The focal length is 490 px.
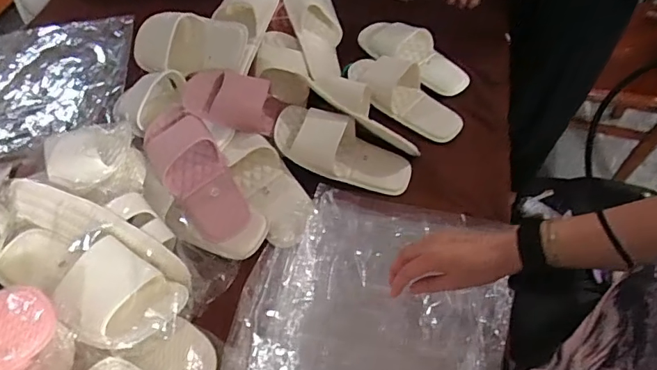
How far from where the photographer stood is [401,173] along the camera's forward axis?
2.523 feet

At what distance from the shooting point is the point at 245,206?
0.701m

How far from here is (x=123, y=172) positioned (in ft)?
2.358

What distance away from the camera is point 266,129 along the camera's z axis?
76.9cm

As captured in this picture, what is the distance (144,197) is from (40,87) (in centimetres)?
40.6

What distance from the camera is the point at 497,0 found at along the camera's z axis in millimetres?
937

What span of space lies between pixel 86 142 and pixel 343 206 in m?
0.373

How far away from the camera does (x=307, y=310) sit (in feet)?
2.097

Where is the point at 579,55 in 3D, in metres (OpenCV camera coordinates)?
(0.607, -0.313, 1.175)

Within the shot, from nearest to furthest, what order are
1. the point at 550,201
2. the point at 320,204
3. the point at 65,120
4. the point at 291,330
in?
the point at 291,330 < the point at 320,204 < the point at 65,120 < the point at 550,201

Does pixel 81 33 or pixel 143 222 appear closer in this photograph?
pixel 143 222

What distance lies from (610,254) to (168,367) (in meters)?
0.495

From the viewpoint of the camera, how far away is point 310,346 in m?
0.614

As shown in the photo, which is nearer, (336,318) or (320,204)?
(336,318)

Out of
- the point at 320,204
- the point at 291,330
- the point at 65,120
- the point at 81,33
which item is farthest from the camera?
the point at 81,33

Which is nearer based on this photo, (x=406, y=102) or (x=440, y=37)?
(x=406, y=102)

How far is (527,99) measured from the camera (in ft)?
4.042

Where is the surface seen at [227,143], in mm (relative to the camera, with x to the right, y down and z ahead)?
(-153, -63, 738)

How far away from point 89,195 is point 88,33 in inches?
18.77

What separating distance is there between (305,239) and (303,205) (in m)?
0.055

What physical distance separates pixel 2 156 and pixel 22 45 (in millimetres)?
328

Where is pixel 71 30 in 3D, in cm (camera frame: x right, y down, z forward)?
(-51.9, -31.3, 98.0)

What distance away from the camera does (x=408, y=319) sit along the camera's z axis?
24.93 inches
